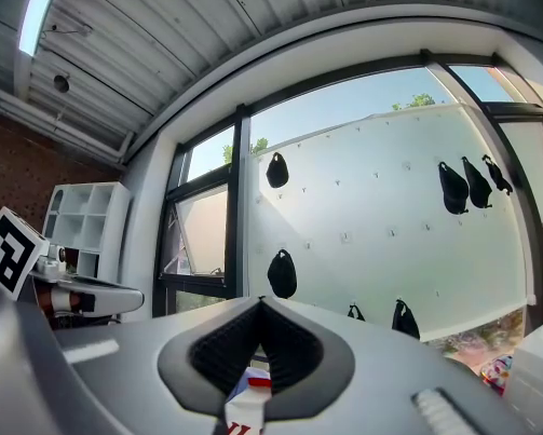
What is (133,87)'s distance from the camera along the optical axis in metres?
1.164

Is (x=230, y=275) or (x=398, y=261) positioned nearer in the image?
(x=398, y=261)

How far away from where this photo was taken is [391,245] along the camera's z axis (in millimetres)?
663

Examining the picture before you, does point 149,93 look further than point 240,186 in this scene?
Yes

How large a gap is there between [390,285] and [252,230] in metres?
0.804

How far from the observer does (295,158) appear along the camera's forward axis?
102.5 centimetres

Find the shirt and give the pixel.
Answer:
(245, 421)

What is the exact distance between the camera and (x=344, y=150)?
0.884m

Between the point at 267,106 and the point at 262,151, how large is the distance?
0.528 metres

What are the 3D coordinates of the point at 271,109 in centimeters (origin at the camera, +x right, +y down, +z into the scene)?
(1.0, -94.4, 128.0)

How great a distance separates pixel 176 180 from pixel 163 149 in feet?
1.362

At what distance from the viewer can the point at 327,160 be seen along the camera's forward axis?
919 mm

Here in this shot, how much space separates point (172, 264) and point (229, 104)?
1664 mm

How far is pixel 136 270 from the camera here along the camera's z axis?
1107mm

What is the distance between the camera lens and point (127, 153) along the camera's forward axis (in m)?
1.862

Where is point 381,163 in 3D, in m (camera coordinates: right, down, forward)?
(0.593, -0.287, 0.771)

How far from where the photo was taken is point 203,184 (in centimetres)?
133.0
